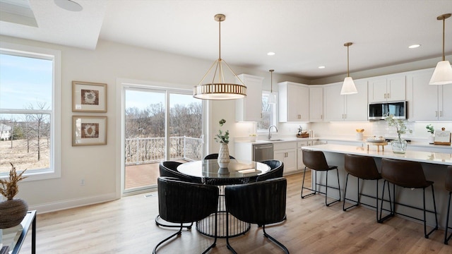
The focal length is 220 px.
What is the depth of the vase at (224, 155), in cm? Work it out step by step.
Edges: (223, 142), (223, 168)
Real size ≈ 33.9 cm
Size in pixels = 168 - 142 = 26 px
Depth = focal length * real size / size in pixels = 220 * 33.9 / 26 = 286.8 cm
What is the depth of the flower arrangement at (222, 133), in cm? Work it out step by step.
Edges: (225, 120), (219, 143)
Real size ≈ 30.5 cm
Size in pixels = sqrt((225 - 219)^2 + (143 - 120)^2) = 24 px
Depth = focal length * real size / size in pixels = 220 * 30.5 / 24 = 279.6 cm
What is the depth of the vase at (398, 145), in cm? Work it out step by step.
Edges: (391, 145), (407, 145)
Real size ≈ 23.2 cm
Size in pixels = 407 - 391 = 16 px
Depth = focal length * real size / size in pixels = 220 * 23.2 / 16 = 319.0 cm
